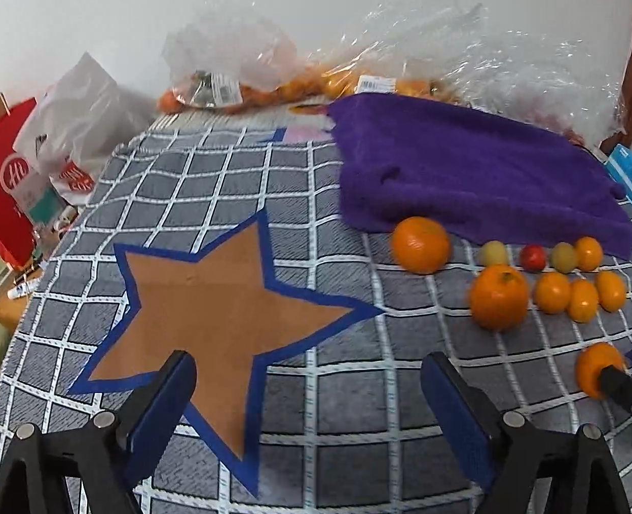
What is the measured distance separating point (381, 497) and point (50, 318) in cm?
24.9

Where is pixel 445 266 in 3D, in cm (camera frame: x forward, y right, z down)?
(21.6, 9.5, 0.6)

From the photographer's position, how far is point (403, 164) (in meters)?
0.250

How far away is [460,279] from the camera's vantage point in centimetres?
20.8

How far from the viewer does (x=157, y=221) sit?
0.242m

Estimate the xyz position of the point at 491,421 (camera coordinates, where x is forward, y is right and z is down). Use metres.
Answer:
(0.065, 0.047, 0.043)

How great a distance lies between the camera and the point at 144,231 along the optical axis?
23.1 centimetres

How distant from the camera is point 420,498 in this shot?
114 millimetres

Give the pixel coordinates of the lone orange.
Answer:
(592, 367)

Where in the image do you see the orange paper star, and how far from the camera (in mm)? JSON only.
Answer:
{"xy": [212, 304], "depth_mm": 188}

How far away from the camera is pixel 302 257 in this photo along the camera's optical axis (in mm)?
216

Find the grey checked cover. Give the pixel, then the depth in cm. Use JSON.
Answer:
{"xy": [338, 451], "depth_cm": 13.1}

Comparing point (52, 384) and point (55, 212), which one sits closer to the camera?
point (52, 384)

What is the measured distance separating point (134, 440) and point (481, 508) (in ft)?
0.266

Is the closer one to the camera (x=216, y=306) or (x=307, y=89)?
(x=216, y=306)

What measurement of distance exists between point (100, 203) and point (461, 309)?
331mm

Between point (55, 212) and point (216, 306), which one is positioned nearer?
point (216, 306)

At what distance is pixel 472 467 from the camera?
6.3 centimetres

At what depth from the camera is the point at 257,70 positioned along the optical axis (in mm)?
334

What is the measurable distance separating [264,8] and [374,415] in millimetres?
542
